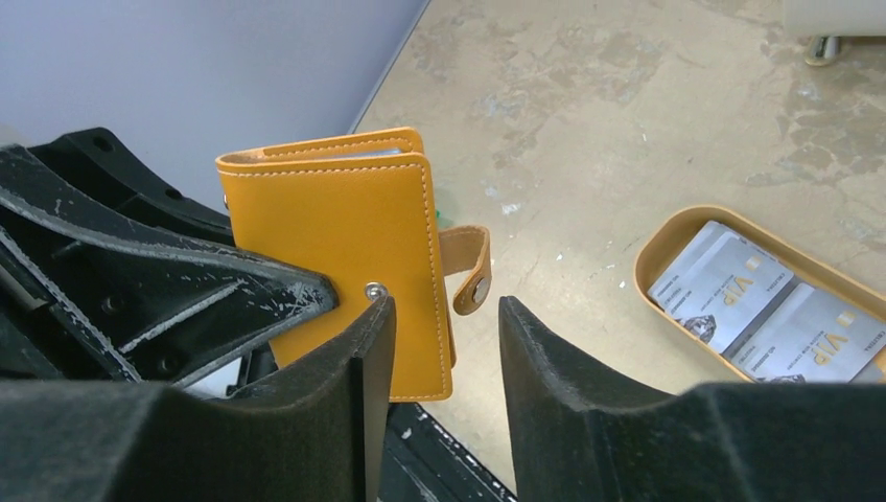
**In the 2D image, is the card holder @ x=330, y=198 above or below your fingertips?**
above

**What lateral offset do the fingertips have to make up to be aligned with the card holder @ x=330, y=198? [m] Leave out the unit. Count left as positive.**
0.039

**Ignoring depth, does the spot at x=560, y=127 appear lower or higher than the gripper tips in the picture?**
higher

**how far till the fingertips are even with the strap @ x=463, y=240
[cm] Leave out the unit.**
3.6

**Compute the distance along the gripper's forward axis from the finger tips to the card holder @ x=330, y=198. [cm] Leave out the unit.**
3.0

